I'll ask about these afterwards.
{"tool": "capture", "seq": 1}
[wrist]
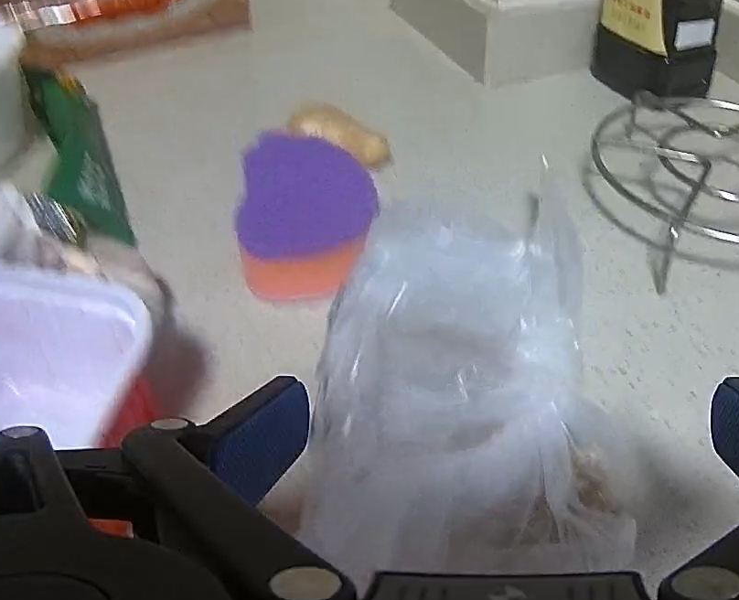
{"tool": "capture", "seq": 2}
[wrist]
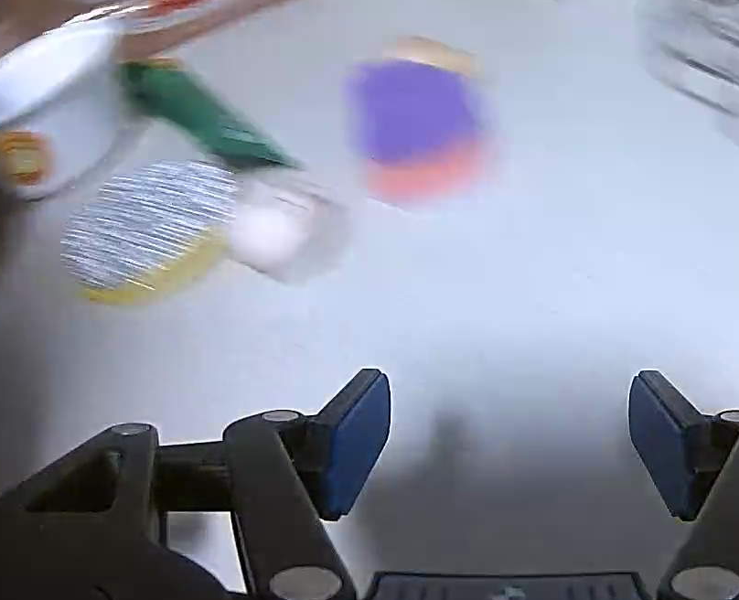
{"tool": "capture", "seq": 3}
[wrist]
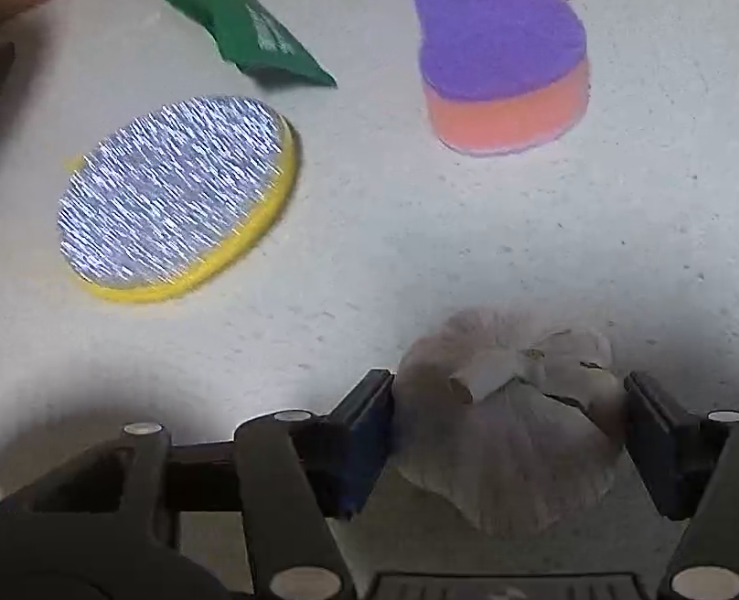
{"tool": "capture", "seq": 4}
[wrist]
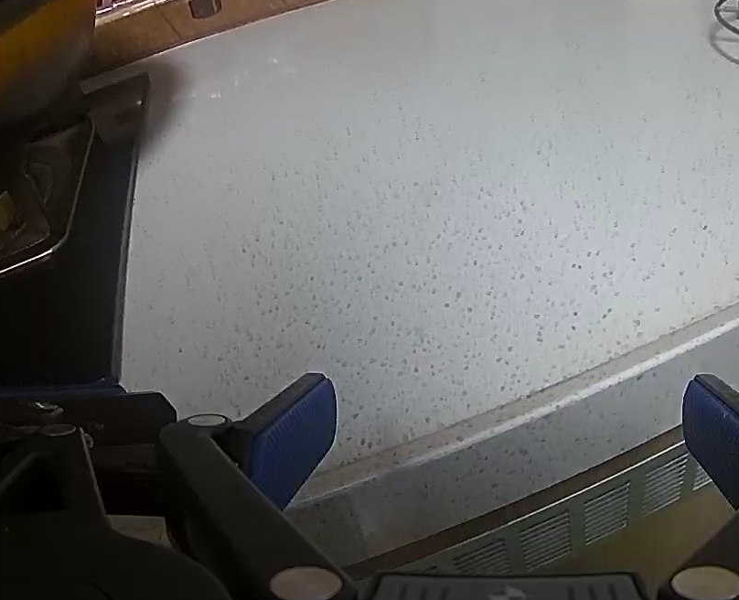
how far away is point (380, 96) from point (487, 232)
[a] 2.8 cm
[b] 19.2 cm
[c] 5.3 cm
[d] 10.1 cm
[b] 19.2 cm
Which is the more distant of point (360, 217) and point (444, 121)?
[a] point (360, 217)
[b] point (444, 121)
[b] point (444, 121)
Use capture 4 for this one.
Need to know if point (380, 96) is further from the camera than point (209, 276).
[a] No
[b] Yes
[b] Yes
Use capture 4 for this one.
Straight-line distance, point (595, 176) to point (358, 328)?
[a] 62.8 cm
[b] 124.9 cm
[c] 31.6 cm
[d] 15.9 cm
[d] 15.9 cm
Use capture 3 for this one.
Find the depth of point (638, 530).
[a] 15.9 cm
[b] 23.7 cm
[a] 15.9 cm
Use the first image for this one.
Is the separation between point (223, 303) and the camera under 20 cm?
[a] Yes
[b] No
[b] No
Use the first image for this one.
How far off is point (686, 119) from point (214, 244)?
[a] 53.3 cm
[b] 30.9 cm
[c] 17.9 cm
[b] 30.9 cm
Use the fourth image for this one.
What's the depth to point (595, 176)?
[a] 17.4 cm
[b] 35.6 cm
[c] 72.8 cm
[b] 35.6 cm
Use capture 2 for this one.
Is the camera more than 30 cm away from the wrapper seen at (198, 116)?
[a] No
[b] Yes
[b] Yes
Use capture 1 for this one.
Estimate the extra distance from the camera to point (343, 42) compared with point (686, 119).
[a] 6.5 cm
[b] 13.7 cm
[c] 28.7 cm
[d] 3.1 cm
[b] 13.7 cm
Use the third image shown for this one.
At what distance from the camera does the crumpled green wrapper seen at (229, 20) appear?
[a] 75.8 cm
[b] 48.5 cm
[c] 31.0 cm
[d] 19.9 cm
[c] 31.0 cm
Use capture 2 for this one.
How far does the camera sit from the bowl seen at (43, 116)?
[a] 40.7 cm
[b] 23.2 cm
[a] 40.7 cm
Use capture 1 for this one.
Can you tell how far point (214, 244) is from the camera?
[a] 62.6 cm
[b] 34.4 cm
[b] 34.4 cm
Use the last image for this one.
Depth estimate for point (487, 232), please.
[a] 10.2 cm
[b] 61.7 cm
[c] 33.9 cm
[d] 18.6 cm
[c] 33.9 cm
